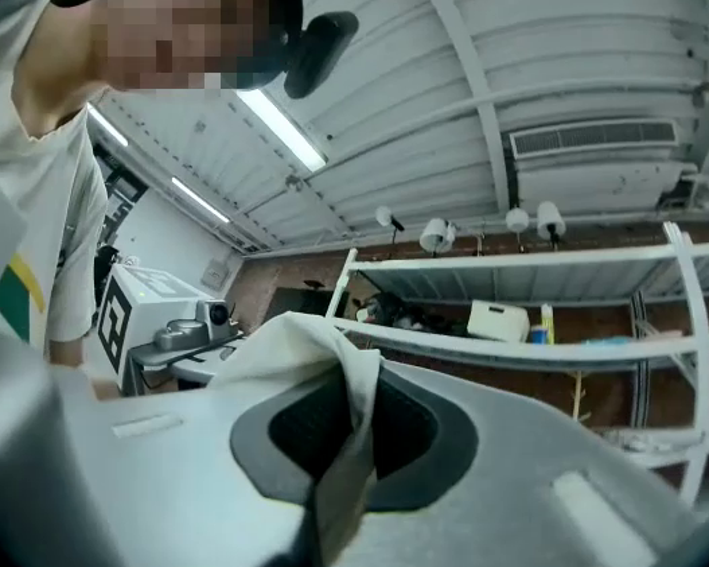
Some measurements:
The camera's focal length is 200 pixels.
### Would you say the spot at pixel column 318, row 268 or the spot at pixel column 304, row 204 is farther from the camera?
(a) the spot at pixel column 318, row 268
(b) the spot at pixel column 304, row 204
a

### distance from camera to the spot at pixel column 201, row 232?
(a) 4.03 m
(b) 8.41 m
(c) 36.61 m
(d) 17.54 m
a

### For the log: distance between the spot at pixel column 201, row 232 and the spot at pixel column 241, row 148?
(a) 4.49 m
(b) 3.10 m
b

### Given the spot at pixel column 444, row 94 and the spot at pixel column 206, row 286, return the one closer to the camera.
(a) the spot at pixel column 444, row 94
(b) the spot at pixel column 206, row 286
a

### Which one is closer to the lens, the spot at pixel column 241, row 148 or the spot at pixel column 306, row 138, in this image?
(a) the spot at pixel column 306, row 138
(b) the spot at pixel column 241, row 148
a

